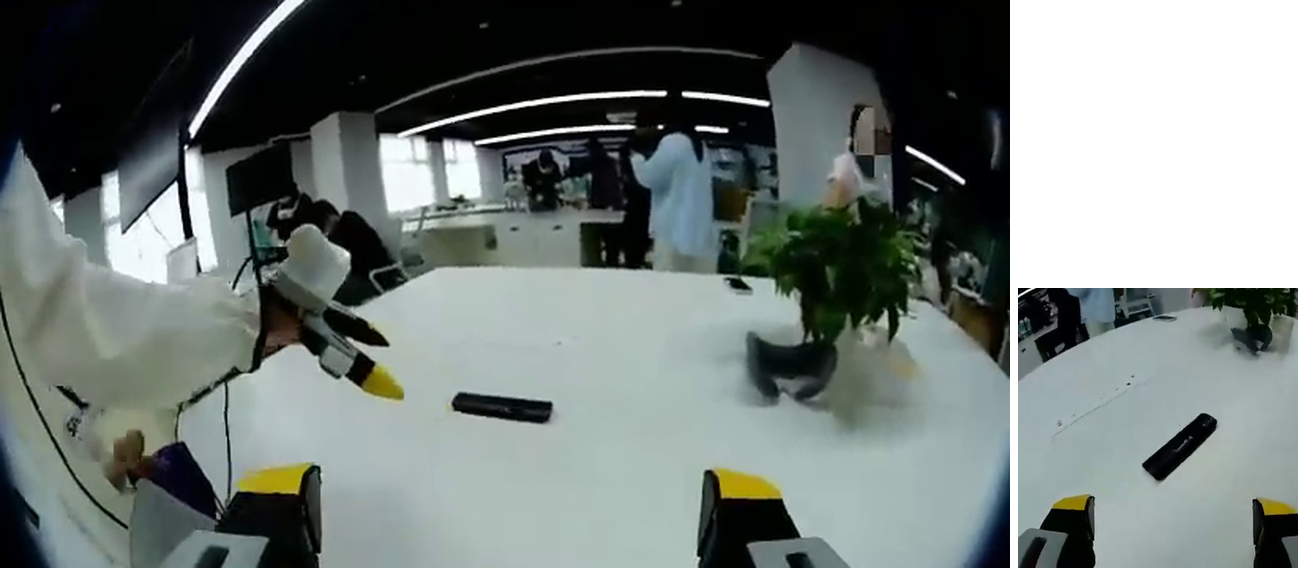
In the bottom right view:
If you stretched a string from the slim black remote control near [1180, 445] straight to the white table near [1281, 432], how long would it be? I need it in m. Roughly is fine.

0.20

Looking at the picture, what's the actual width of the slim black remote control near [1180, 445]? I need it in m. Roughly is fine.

0.04

